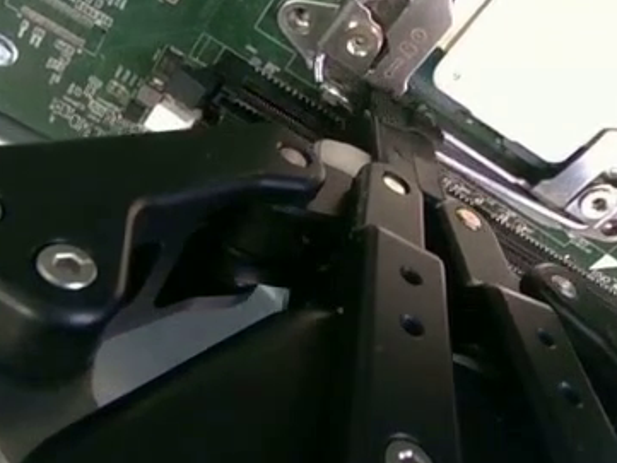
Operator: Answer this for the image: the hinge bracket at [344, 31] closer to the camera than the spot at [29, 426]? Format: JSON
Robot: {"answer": false}
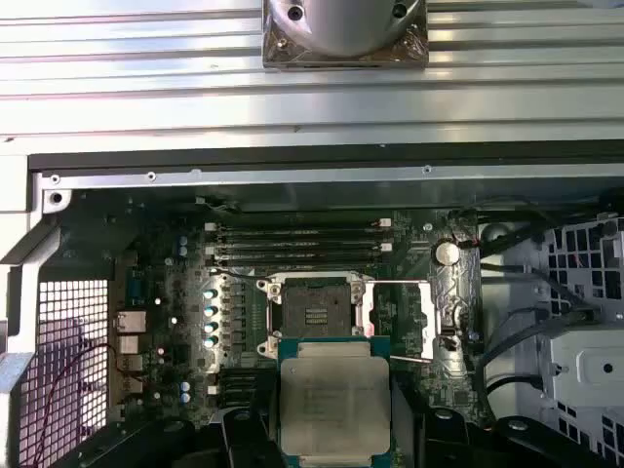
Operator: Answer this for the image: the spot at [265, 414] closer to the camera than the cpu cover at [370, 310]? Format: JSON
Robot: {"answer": true}
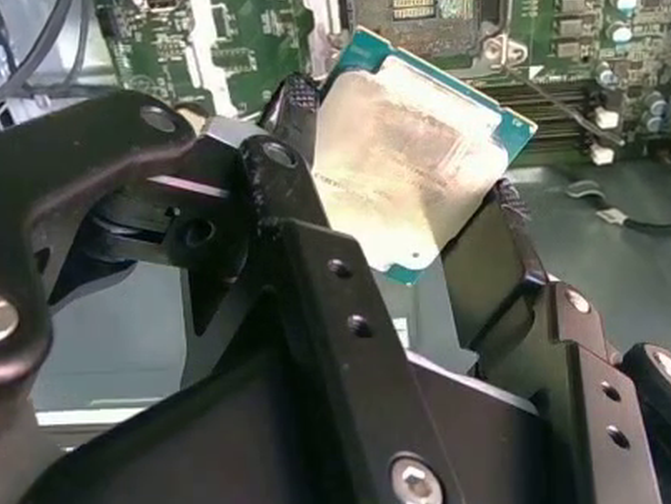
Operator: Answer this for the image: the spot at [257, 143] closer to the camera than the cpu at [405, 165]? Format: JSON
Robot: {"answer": true}
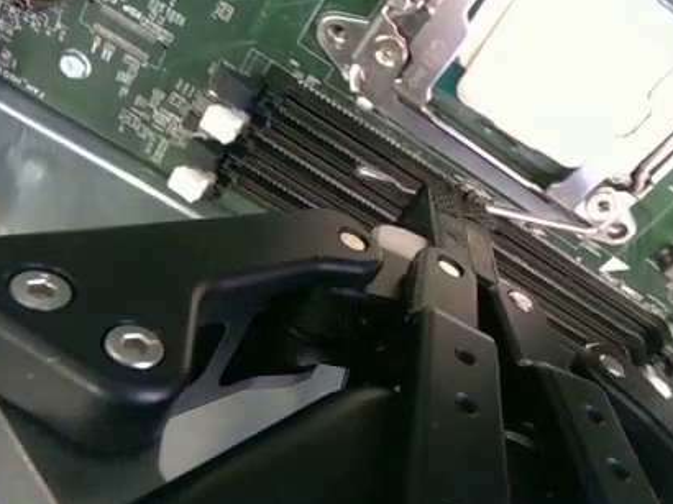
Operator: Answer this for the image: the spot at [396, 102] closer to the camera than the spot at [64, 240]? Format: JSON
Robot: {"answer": false}
